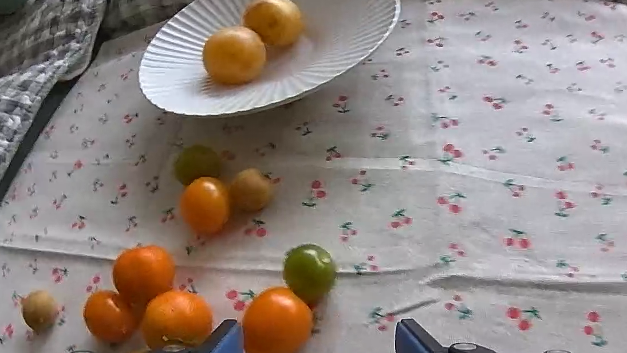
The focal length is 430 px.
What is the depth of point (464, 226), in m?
0.22
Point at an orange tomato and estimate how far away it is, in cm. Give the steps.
Pixel: (277, 322)
Edges: (250, 304), (297, 349)
Span in pixels = √((297 - 250)² + (349 - 304)²) = 65 px
Real span ≈ 3.1 cm
Distance from the camera = focal length × real span / span in pixels = 430 × 3.1 / 65 = 20.5 cm
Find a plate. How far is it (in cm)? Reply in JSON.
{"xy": [350, 9], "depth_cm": 31.3}
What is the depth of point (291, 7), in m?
0.31
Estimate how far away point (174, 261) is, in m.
0.25
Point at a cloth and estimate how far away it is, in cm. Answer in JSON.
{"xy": [538, 172], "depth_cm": 23.4}
